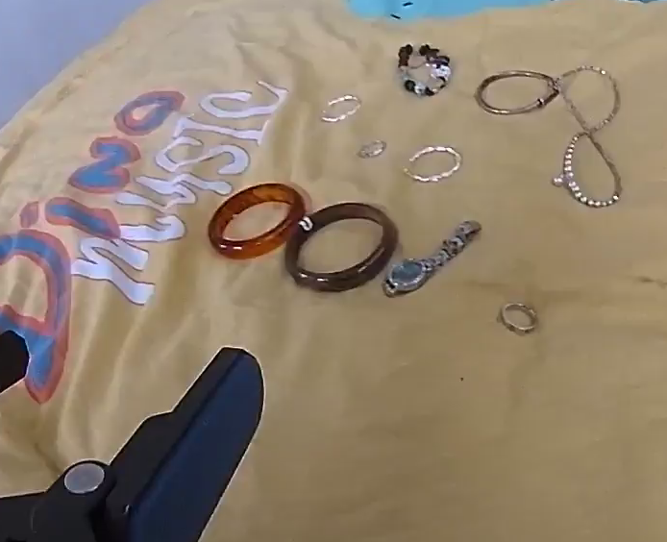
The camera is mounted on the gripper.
Which is closer to where the photo was taken from, point x=205, y=186 or point x=302, y=488?
Point x=302, y=488.
From the camera, how far is point x=361, y=449?
28.3 centimeters.
Check the photo: how much farther is point x=333, y=306 than point x=654, y=313?
8.4 centimeters.
Distance of point x=333, y=306 relative to point x=361, y=449?
10.0 centimeters.
farther from camera: point x=500, y=227 or point x=656, y=529?
Point x=500, y=227.
Give me the direct distance from point x=205, y=186 to point x=656, y=529.
40.9 centimeters.
